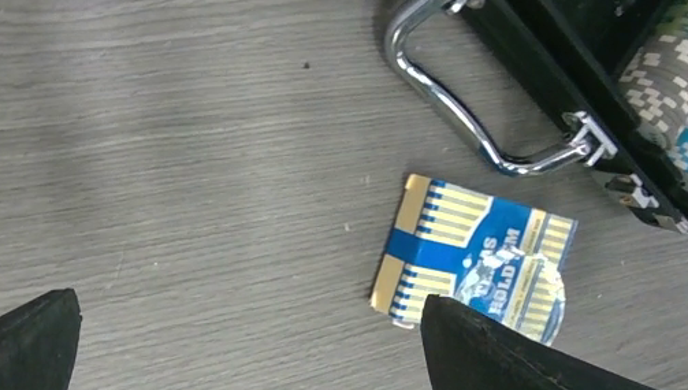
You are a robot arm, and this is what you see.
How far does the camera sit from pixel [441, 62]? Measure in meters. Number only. 0.282
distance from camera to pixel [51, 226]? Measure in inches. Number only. 8.3
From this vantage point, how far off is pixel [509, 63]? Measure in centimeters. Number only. 28.3
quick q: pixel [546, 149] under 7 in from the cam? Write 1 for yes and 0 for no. 0
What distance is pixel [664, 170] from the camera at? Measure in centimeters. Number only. 30.4
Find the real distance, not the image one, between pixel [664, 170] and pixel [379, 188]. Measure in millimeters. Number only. 137
